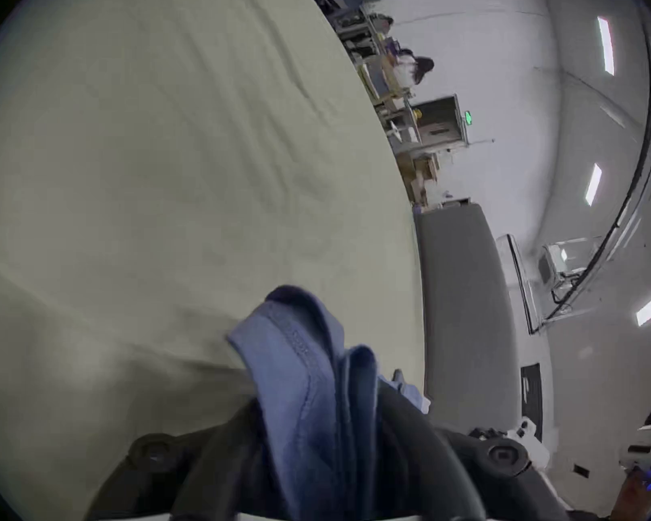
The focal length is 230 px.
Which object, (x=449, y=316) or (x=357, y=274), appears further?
(x=449, y=316)

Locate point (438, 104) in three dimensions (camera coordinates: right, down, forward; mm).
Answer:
(2901, -4114, 4612)

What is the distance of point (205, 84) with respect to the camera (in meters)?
0.15

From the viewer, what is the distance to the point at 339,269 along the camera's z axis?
13.66 inches

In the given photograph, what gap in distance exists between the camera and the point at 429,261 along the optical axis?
4.368 ft

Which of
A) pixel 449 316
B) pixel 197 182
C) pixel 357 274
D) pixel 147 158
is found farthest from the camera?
pixel 449 316

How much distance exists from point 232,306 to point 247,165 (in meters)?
0.13

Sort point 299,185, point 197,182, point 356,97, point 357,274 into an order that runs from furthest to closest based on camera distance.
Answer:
point 356,97
point 357,274
point 299,185
point 197,182

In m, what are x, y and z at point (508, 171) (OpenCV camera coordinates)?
(5.707, -2.866, 5.336)

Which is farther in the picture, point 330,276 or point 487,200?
point 487,200

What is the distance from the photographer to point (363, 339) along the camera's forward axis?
0.39m

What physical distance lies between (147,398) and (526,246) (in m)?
11.92

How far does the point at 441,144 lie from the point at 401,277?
21.143 feet

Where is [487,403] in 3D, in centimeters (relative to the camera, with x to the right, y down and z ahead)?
(75.0, 66.1, 74.6)

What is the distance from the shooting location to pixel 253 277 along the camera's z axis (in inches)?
7.61

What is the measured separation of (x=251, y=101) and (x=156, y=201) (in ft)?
0.55

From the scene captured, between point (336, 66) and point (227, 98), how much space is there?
0.61 metres

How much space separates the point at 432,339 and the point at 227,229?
1.18 meters

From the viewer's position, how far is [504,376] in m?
0.77

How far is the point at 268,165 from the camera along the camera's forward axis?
23.0 cm

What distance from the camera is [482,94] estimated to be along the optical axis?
12.353 feet

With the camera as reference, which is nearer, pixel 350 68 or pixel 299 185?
pixel 299 185

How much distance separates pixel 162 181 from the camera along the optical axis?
126 millimetres
